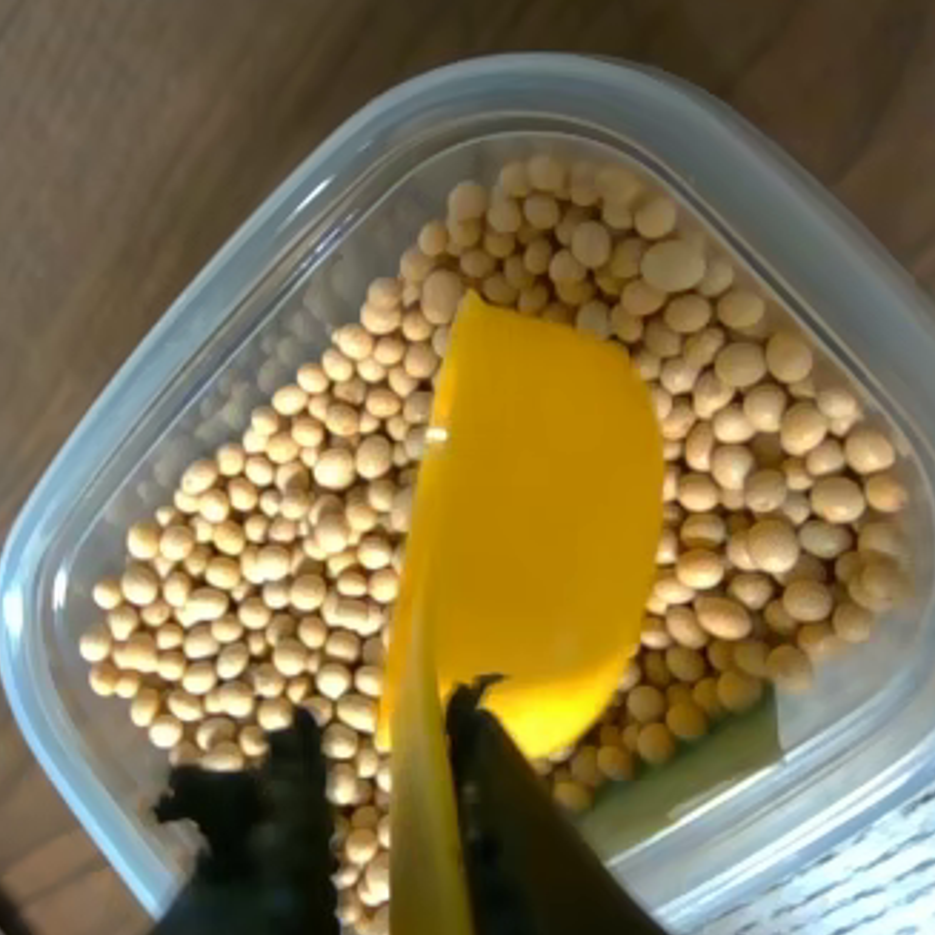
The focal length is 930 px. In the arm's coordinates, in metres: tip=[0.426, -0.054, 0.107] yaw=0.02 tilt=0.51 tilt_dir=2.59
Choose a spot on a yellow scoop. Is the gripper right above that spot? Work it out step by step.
Yellow scoop: at (533, 516)
Where the gripper would land: (591, 550)
Gap right in the picture ≈ 0.007 m, ignoring height (the point only appears left of the landing spot because of the viewpoint)
Gap up in the picture ≈ 0.024 m
Picture right, in the arm's axes = (cos(yaw), sin(yaw)) = (cos(0.02), sin(0.02)) = (1.000, 0.020)
Picture up, in the arm's axes = (-sin(yaw), cos(yaw)) = (-0.020, 1.000)
Move = gap right × picture right + gap up × picture up = 0.007 × (1.000, 0.020) + 0.024 × (-0.020, 1.000) = (0.007, 0.024) m
New position = tip + move = (0.426, -0.054) + (0.007, 0.024) = (0.433, -0.030) m
Length of the move = √(0.007² + 0.024²) = 0.025 m
Lined up (within 0.02 m)? 0.025 ≥ 0.02, so no
